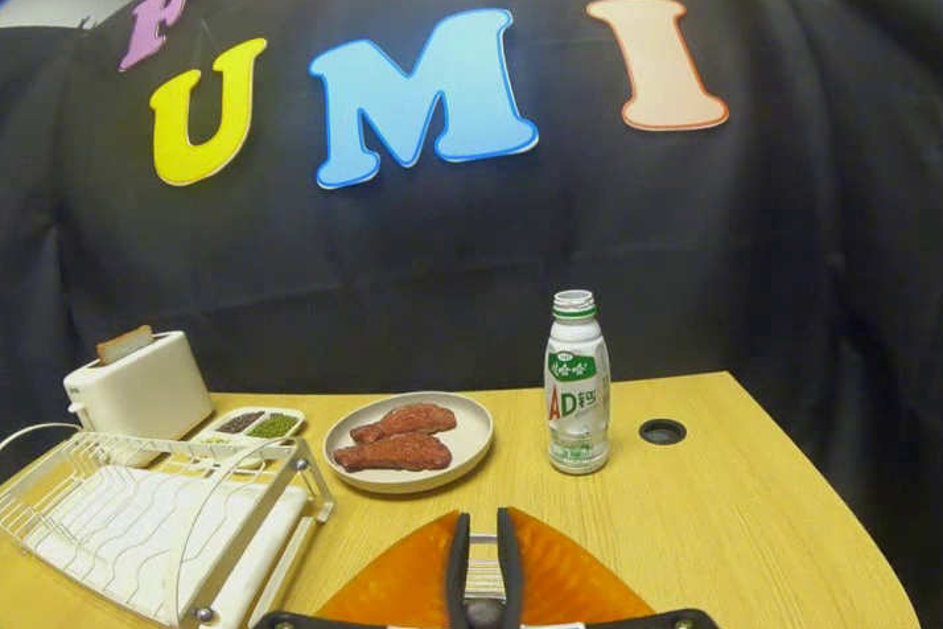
> After a 180-degree roll of the camera about its lens axis, is the small drink bottle seen at 579,383 pictured to the left or right of the white toaster?
left
> For an arm entering from the right edge of the camera's view, which of the white toaster or the small drink bottle seen at 579,383 is first in line?
the small drink bottle
